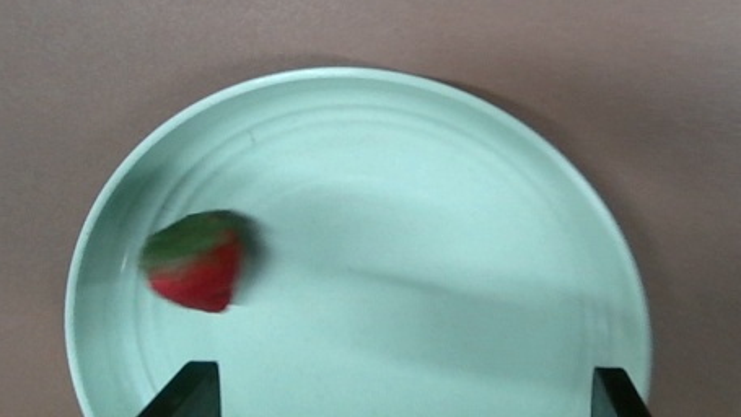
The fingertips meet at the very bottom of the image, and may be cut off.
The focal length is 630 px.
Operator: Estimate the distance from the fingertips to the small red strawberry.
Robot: 3.6 inches
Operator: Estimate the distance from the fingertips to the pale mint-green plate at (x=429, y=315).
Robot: 2.7 inches
